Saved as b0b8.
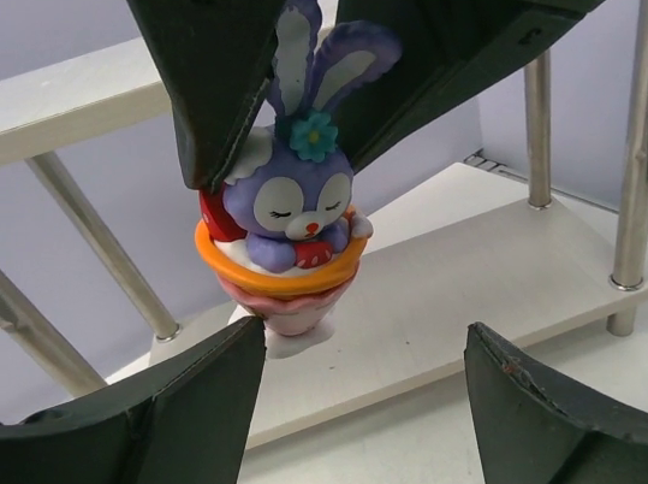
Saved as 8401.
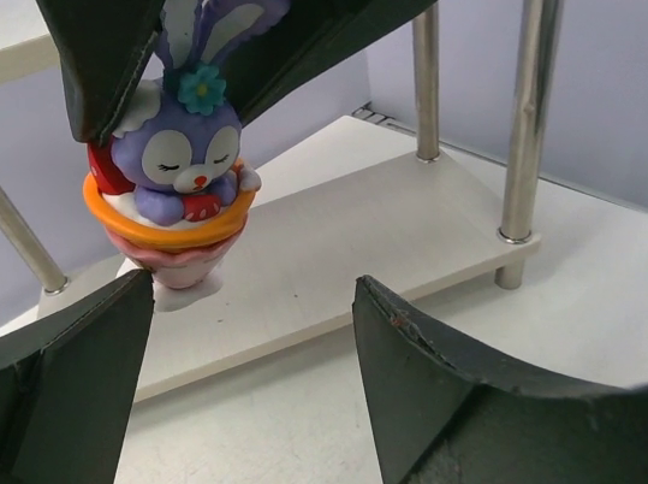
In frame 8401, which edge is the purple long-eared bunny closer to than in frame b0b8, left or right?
left

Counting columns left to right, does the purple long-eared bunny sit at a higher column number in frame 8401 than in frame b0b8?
no

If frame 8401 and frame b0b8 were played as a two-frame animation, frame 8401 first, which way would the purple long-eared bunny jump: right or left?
right

